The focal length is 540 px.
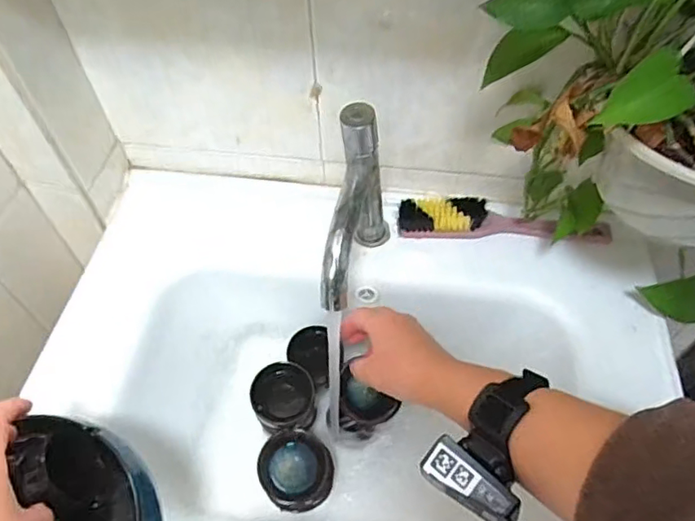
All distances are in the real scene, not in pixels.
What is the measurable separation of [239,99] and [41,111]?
0.181 m

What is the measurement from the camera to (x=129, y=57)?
52.9 centimetres

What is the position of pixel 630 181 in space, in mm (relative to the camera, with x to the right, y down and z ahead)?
(206, -58, 396)

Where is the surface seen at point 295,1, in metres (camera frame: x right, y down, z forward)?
(-0.044, -0.220, 0.462)

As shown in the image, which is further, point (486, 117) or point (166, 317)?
point (166, 317)

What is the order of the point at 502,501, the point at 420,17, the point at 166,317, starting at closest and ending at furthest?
the point at 502,501
the point at 420,17
the point at 166,317

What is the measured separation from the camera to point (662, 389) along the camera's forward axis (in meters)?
0.494

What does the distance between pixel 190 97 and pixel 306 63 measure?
0.433 ft

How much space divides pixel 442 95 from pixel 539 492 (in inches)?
13.69

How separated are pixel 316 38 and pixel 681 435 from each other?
410 mm

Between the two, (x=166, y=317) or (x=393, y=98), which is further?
(x=166, y=317)

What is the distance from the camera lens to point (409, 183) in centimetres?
60.3

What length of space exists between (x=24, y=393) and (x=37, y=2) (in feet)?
1.143

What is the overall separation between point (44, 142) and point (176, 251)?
0.596 ft

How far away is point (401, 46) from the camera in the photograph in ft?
1.579

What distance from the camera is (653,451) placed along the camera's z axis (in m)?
0.295

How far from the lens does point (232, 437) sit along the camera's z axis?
598mm

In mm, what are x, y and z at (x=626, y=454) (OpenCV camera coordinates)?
(154, 107, 300)

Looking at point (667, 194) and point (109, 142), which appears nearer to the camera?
point (667, 194)

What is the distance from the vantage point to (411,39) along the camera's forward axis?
1.553 ft

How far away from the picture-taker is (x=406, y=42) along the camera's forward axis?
18.79 inches

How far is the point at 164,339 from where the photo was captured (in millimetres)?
576

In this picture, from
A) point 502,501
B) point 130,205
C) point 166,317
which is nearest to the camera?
point 502,501
